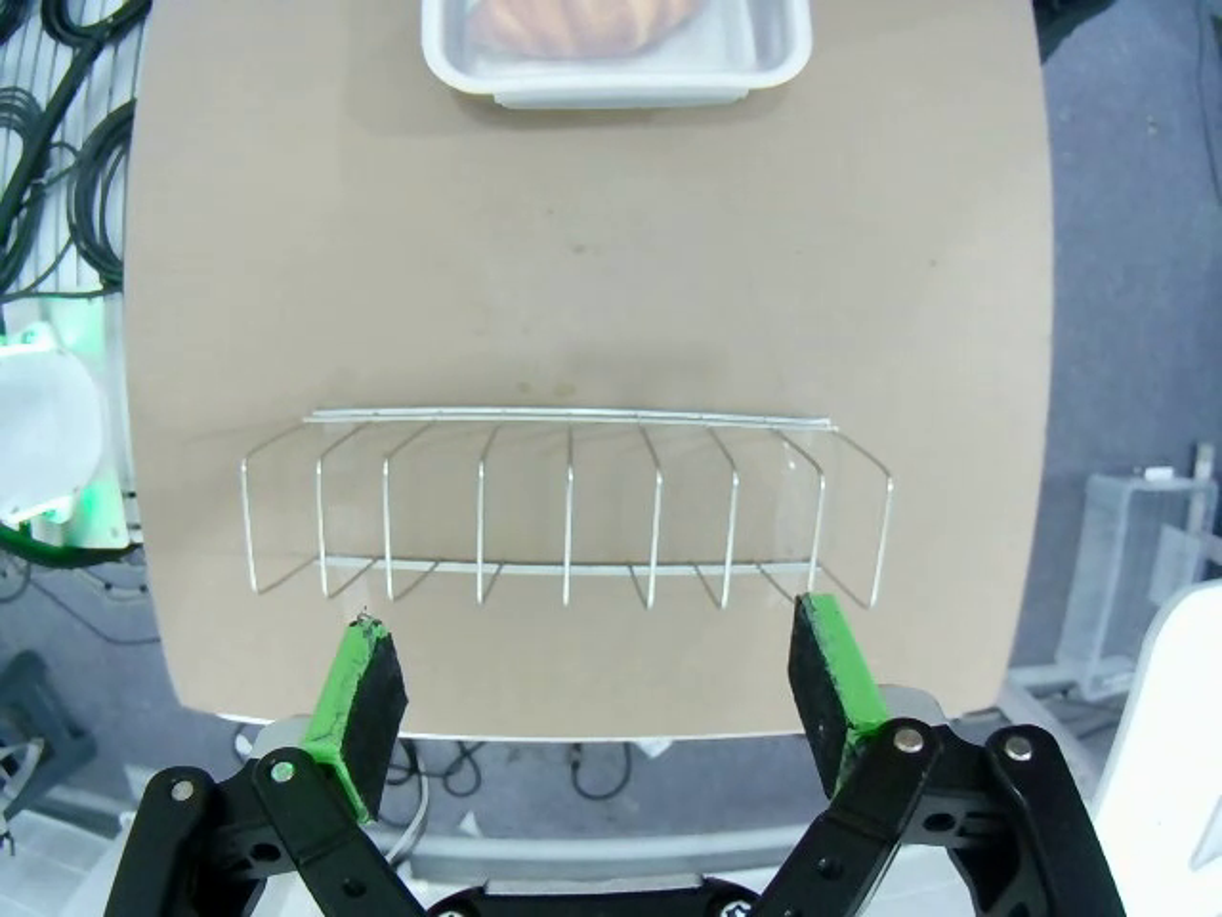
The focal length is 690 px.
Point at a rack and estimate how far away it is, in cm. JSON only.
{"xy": [711, 444], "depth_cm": 39.0}
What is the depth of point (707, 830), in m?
1.513
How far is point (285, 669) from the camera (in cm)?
40.6
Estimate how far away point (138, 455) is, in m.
0.379
